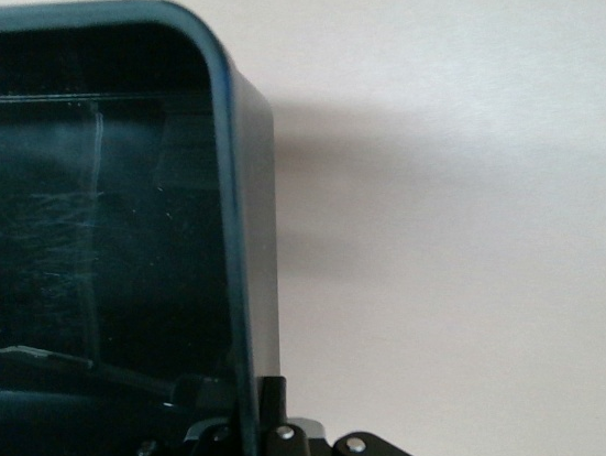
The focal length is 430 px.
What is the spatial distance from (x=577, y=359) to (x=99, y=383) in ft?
1.08

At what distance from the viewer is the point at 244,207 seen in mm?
93

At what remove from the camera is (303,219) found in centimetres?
32.2

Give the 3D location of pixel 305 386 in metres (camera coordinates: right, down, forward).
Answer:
(0.002, 0.135, 0.358)

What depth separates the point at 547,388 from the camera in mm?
326

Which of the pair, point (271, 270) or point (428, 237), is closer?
point (271, 270)

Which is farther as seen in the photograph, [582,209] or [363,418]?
[363,418]

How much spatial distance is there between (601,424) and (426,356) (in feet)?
0.47

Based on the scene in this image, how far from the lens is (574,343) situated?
314 mm

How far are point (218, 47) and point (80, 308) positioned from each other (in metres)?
0.18

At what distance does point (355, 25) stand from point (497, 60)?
0.09m

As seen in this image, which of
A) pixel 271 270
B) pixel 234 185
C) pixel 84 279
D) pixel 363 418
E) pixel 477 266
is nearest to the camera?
pixel 234 185

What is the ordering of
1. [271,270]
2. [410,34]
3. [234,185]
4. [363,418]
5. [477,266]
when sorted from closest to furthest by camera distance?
[234,185]
[271,270]
[410,34]
[477,266]
[363,418]

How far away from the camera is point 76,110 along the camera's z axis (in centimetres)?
19.2

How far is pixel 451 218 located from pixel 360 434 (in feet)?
0.73

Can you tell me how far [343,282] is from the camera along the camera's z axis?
0.33m

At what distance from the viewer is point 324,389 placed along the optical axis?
0.36m

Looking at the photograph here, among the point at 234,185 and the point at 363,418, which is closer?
the point at 234,185

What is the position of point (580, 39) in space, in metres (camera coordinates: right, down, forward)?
(0.169, -0.115, 0.267)

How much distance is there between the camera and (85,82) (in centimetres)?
16.2

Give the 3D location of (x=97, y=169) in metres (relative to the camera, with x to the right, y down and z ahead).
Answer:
(-0.097, -0.028, 0.198)

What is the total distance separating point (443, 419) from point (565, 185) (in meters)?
0.20

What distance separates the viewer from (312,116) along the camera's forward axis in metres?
0.30
